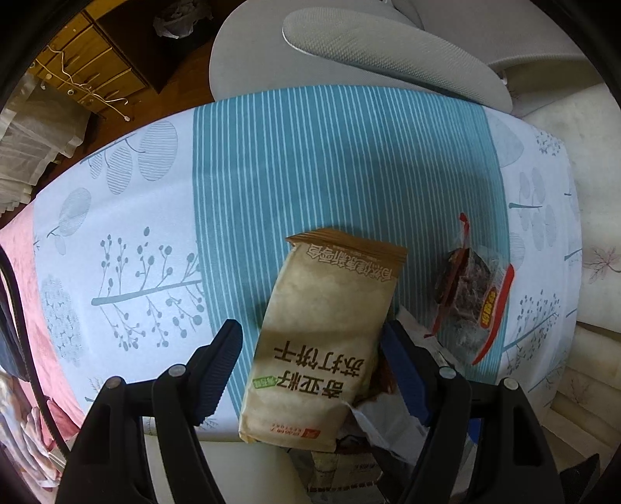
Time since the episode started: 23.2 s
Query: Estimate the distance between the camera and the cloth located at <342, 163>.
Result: 5 in.
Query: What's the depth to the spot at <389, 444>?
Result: 3 in.
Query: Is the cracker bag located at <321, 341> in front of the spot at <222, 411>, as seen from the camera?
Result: Yes.
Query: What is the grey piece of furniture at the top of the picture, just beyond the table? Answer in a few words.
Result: a grey chair
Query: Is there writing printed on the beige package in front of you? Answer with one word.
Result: Yes
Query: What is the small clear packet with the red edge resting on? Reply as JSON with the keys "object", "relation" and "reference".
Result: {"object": "small clear packet with red edge", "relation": "on", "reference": "table covering"}
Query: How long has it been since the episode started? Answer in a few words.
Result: 23.2 s
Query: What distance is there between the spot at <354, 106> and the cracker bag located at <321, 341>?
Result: 5 in.
